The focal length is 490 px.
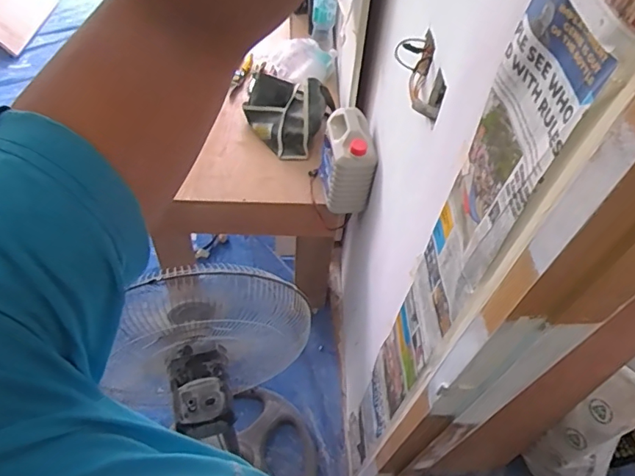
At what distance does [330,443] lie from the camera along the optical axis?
1.555 metres

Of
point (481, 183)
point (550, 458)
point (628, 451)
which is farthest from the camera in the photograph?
point (628, 451)

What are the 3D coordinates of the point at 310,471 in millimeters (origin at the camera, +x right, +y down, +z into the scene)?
(-21, 717, 1492)

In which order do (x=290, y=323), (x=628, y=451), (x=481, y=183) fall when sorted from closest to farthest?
(x=481, y=183) < (x=290, y=323) < (x=628, y=451)

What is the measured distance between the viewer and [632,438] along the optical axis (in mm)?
1462

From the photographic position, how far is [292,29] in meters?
1.736

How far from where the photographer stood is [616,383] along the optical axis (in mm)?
1081

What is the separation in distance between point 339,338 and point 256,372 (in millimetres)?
747

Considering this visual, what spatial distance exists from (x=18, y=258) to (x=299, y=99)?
4.256 ft

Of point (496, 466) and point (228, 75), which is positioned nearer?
point (228, 75)

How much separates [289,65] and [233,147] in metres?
0.349

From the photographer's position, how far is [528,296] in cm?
46.3

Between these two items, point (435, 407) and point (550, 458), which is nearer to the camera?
point (435, 407)

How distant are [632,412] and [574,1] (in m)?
1.057

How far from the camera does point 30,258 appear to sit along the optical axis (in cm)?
20.9

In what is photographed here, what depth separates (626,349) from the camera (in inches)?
38.03

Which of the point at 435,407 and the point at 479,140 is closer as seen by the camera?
the point at 479,140

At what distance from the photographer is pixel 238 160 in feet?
4.650

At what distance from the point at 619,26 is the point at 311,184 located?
107.6 cm

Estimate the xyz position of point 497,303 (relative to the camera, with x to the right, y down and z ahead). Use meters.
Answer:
(0.189, 0.069, 0.511)

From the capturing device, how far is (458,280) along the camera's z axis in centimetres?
60.5

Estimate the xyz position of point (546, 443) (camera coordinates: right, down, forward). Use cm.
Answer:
(62.2, 55.8, 132.3)

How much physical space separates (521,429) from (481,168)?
3.486 feet
